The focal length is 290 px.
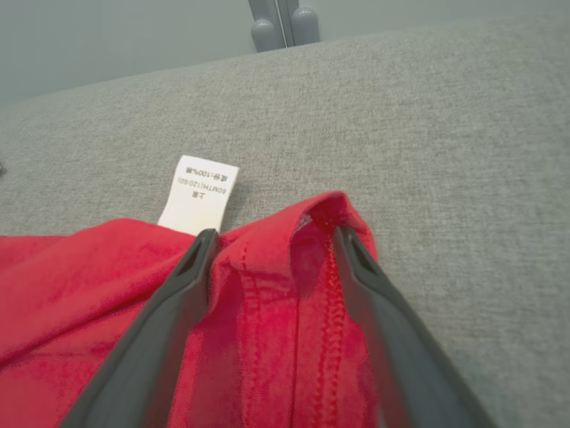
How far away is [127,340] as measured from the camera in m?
0.06

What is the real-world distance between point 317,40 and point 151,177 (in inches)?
17.54

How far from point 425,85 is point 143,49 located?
53.7 cm

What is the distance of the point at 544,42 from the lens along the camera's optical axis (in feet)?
0.49

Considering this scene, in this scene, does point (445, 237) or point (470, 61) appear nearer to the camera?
point (445, 237)

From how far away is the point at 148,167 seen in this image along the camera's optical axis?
14.9 centimetres

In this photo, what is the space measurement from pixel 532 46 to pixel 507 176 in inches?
3.57

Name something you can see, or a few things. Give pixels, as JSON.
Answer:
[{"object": "white care label", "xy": [200, 193]}]

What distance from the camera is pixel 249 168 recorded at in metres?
0.14

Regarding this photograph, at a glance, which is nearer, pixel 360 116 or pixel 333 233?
pixel 333 233

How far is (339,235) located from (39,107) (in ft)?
0.88

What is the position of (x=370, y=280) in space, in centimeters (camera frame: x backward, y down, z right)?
(-8.1, 1.8, 2.3)

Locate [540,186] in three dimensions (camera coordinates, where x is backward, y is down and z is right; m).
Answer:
(-0.108, -0.010, 0.091)

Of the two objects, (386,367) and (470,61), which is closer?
(386,367)

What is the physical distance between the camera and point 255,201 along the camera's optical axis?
0.13m

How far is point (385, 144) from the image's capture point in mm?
130

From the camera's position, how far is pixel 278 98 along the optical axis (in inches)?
6.43

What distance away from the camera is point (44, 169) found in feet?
0.55
